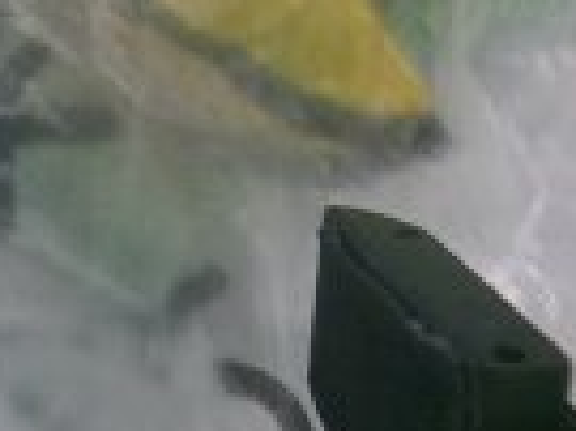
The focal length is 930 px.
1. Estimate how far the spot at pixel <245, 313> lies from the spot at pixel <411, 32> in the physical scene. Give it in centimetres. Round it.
Around 7 centimetres, point to point.
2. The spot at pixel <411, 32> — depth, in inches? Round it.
Depth: 8 inches.
